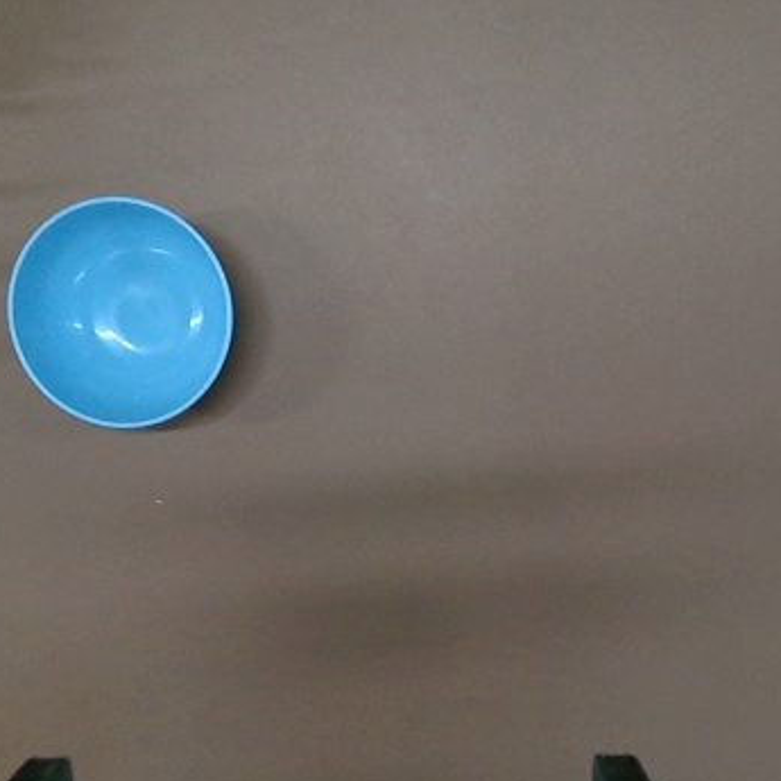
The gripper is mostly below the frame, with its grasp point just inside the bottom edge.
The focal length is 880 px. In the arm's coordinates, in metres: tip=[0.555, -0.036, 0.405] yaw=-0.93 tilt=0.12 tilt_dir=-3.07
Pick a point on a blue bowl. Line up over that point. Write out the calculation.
Blue bowl: at (121, 306)
Going straight down, the gripper lands at: (417, 419)
Offset right in the image ≈ -0.185 m
Offset up in the image ≈ 0.075 m
Image right, in the arm's axes = (cos(yaw), sin(yaw)) = (cos(-0.93), sin(-0.93)) = (0.598, -0.802)
Image up, in the arm's axes = (-sin(yaw), cos(yaw)) = (0.802, 0.598)
Move = offset right · image right + offset up · image up = -0.185 · (0.598, -0.802) + 0.075 · (0.802, 0.598) = (-0.050, 0.193) m
New position = tip + move = (0.555, -0.036) + (-0.050, 0.193) = (0.505, 0.157) m
Distance to move = √((-0.050)² + 0.193²) = 0.199 m
Lined up before the move (within 0.02 m)? 0.199 ≥ 0.02, so no
